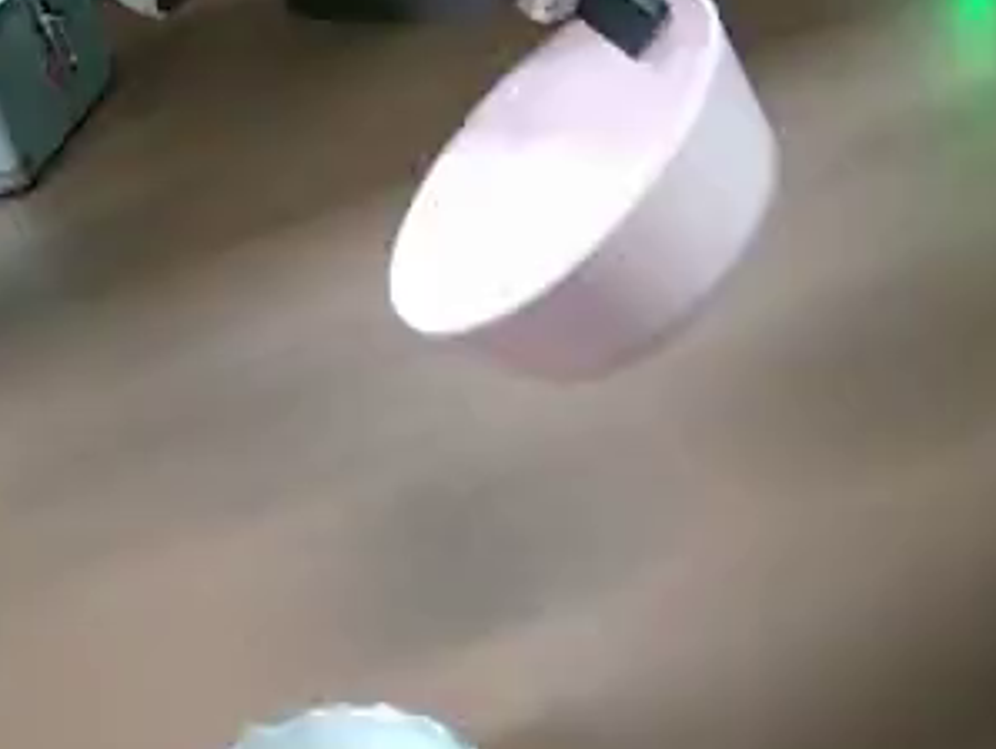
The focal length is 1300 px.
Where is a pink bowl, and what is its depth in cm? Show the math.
Position in the image: (553, 272)
Edges: (455, 338), (736, 57)
Size in pixels = √((736 - 455)² + (338 - 57)²) = 397 px
Physical size ≈ 11.1 cm
Depth = focal length · physical size / size in pixels = 1300 · 11.1 / 397 = 36.3 cm
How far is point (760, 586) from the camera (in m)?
0.459
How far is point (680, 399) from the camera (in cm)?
56.1
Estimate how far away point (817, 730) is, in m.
0.404
